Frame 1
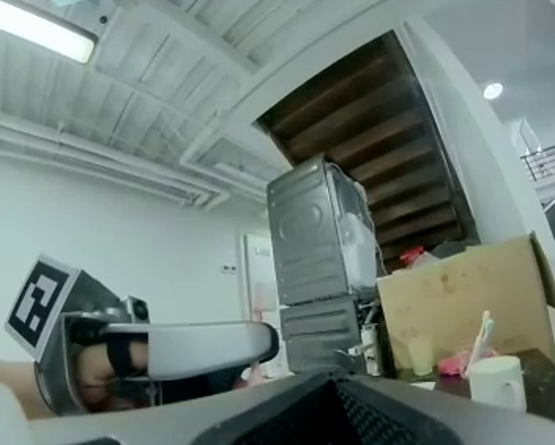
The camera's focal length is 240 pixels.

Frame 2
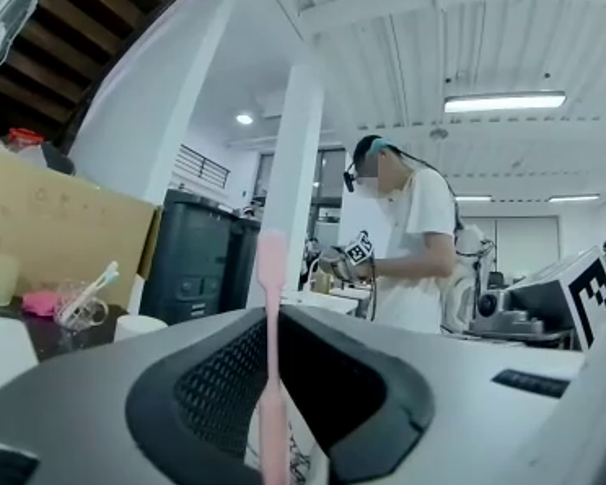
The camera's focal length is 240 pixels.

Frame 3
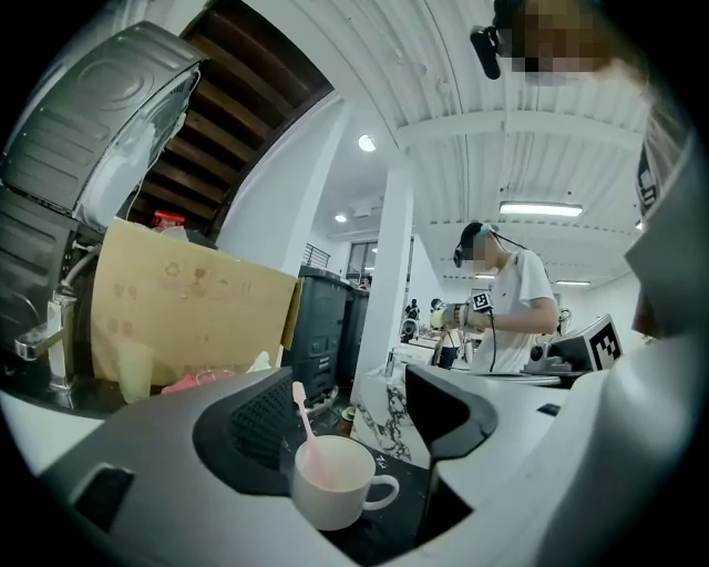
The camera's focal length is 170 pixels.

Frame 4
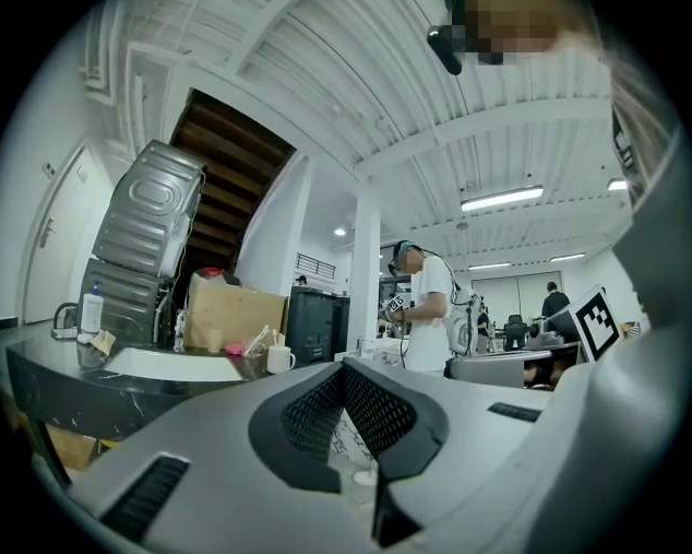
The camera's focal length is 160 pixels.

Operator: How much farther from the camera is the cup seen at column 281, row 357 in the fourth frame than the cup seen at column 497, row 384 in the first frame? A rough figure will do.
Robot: 0.3 metres
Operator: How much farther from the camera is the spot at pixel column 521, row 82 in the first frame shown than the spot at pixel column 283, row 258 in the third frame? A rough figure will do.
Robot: 2.4 metres
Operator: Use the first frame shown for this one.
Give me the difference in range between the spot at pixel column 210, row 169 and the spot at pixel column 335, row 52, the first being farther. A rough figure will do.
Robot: ~1.0 metres
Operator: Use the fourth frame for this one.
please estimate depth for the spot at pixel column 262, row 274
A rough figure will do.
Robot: ~1.5 metres
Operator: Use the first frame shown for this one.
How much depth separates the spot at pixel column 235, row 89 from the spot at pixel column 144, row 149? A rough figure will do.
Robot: ~0.5 metres
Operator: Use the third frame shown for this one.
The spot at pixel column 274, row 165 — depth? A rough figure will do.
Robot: ~1.2 metres
